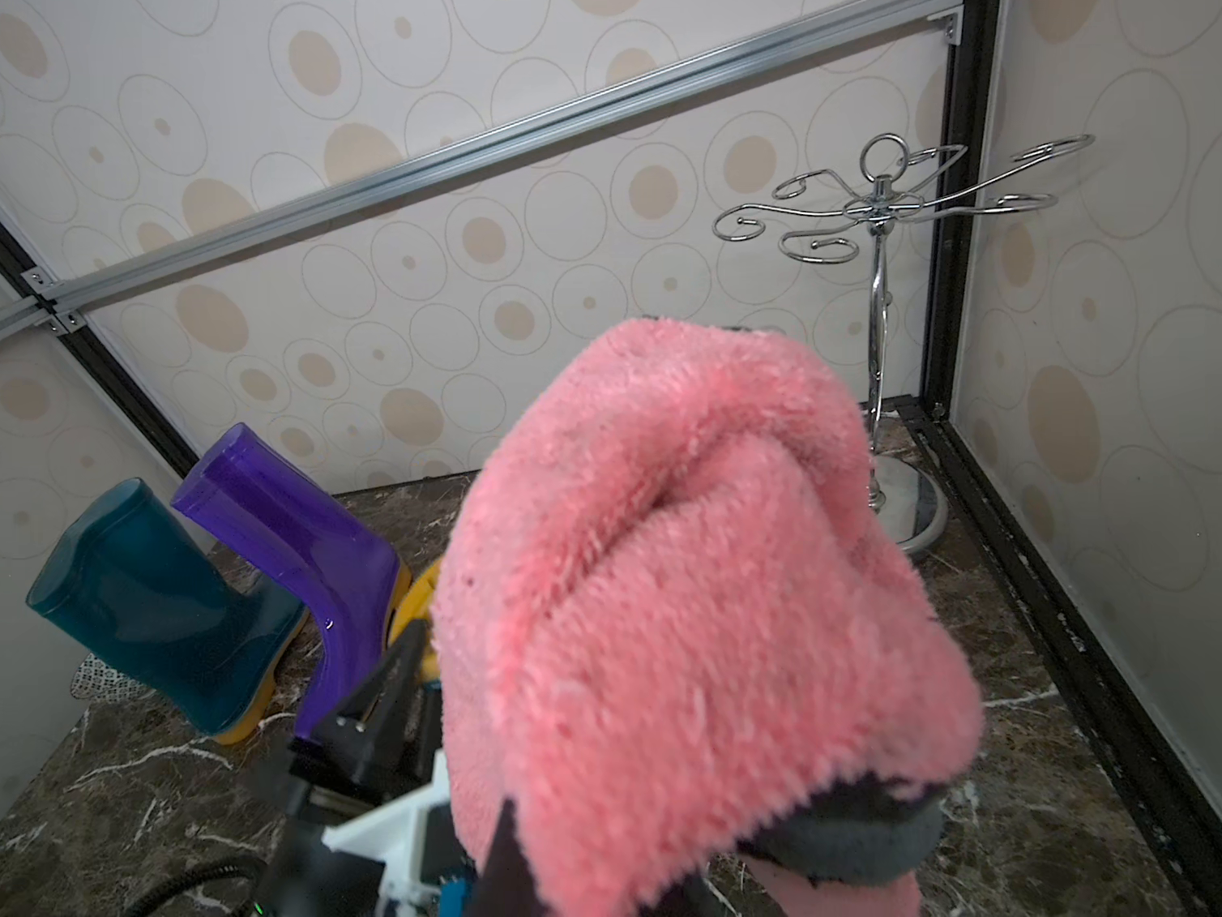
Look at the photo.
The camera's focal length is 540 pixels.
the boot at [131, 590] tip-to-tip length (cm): 26.4
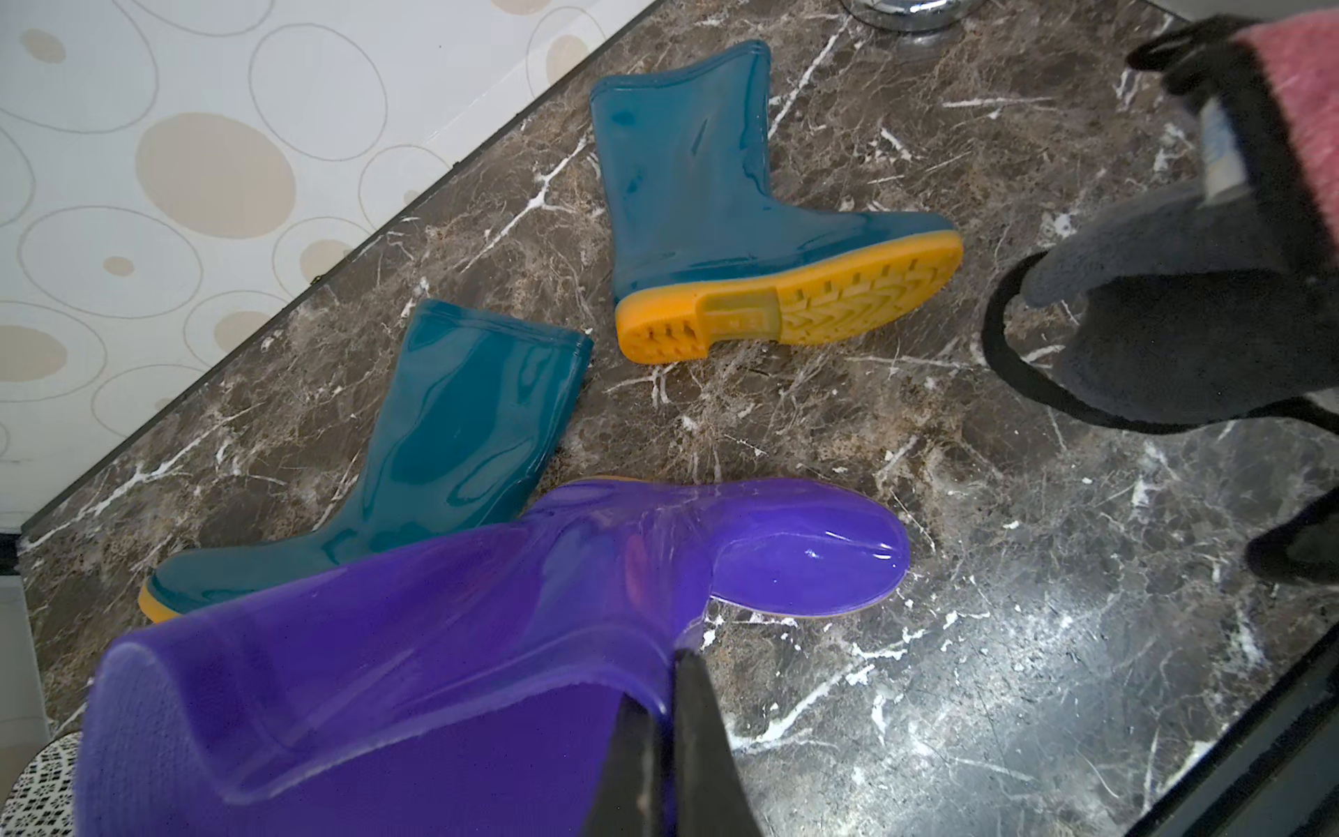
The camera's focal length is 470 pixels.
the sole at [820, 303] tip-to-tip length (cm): 23.6
